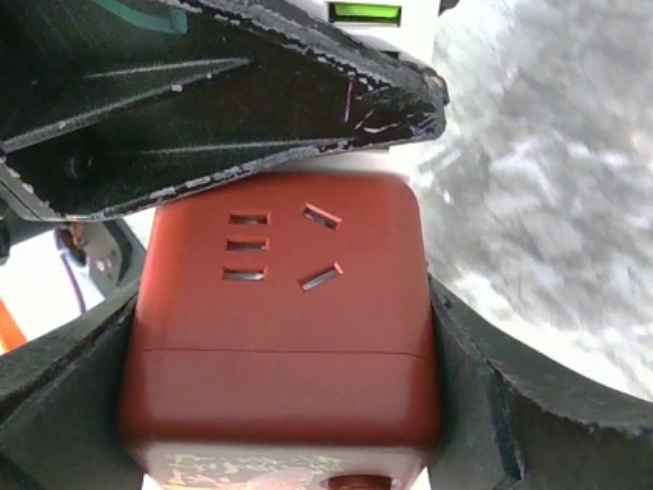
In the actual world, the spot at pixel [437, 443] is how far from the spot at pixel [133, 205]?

72 millimeters

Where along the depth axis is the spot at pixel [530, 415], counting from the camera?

67 millimeters

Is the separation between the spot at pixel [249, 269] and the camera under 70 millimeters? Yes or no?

no

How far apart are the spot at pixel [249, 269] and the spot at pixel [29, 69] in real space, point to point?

54 millimeters

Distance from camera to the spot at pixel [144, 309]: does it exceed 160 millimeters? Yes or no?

no

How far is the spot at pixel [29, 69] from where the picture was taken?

105 millimeters

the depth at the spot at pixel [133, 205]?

119 millimeters

